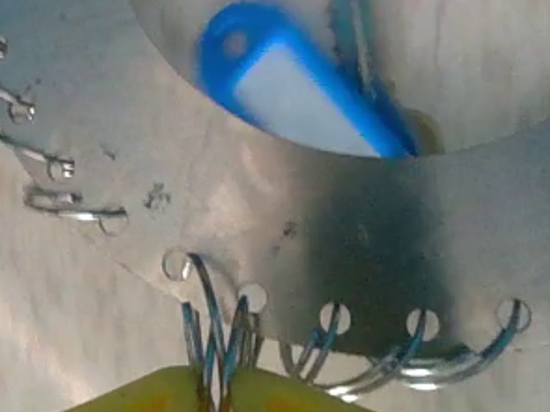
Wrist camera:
Q1. What's the as-the-crow-flies distance from the blue-headed key near column 299, row 84 to the spot at pixel column 222, row 96 in millimetres?
A1. 13

Q2. Estimate the distance from the camera to the blue-headed key near column 299, row 84. [millimetres]
A2. 123

Q3. Which is further into the scene, the spot at pixel column 73, row 377 or the spot at pixel column 317, row 332?
A3. spot at pixel column 73, row 377

Q4. Tell me the distance from the camera to the spot at pixel column 455, row 12. [millimetres]
A4. 127

Q5. Is the separation between the spot at pixel column 222, row 198 and the camera under 200 millimeters? Answer yes or no.
A5. yes

